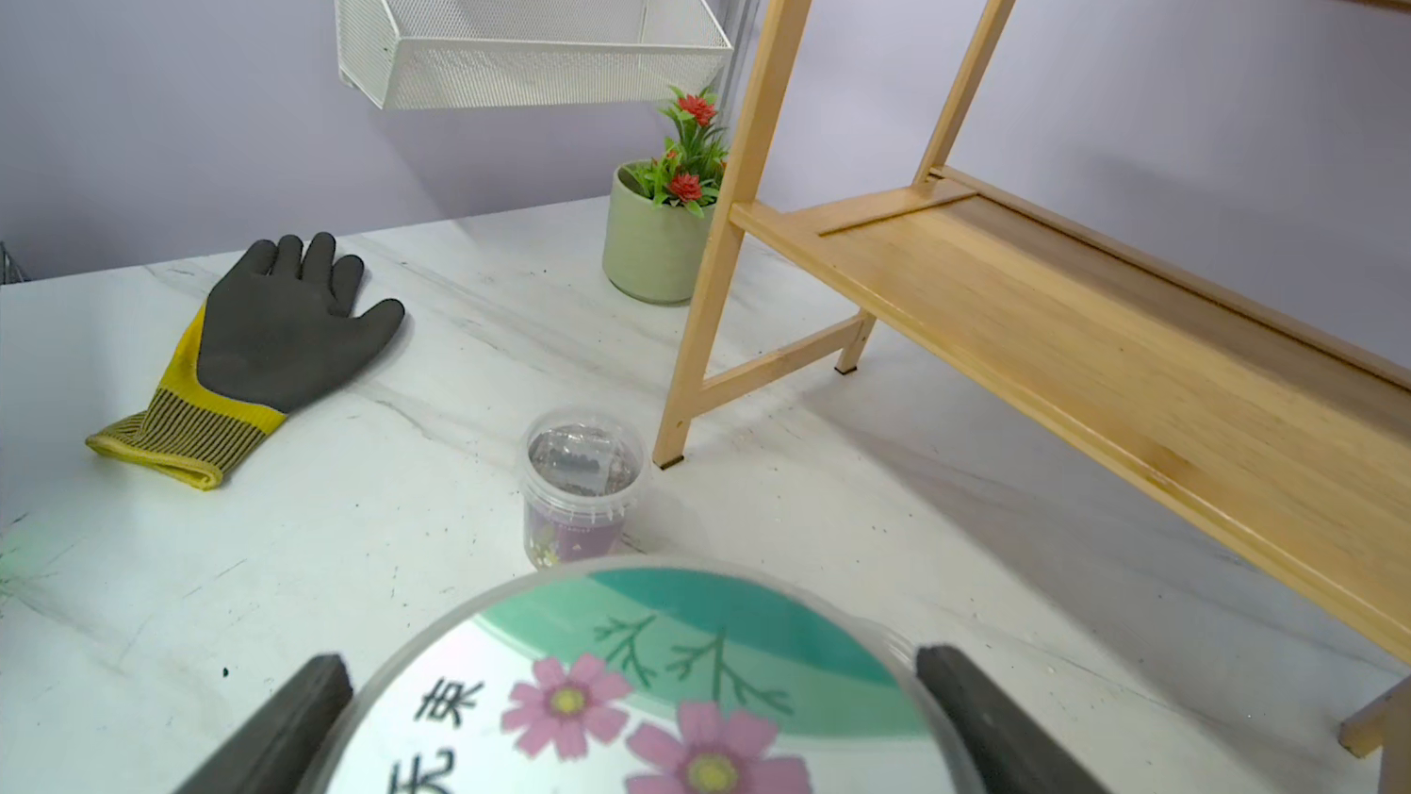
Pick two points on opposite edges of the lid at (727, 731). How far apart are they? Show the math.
Real span ~ 8.0 cm
Edge pixels: (336, 731), (953, 731)
Apparent span = 953 - 336 = 617 px
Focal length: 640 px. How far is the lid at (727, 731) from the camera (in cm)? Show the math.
Distance = focal length * real span / apparent span = 640 * 8.0 / 617 = 8.3 cm
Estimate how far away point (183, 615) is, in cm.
29.1
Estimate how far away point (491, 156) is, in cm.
68.0
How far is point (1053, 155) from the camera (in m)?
0.569
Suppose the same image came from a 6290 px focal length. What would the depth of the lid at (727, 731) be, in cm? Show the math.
Distance = focal length * real span / apparent span = 6290 * 8.0 / 617 = 81.6 cm
